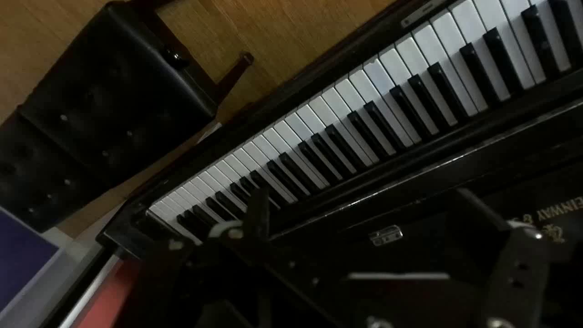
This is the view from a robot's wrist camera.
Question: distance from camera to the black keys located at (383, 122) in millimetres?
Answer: 480 millimetres

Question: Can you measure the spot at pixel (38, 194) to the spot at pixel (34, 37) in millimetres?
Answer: 614 millimetres

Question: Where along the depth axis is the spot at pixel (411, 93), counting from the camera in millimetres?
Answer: 453 millimetres

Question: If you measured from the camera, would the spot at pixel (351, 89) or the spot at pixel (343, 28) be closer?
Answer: The spot at pixel (351, 89)

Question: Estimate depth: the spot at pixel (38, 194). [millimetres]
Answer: 1131 millimetres

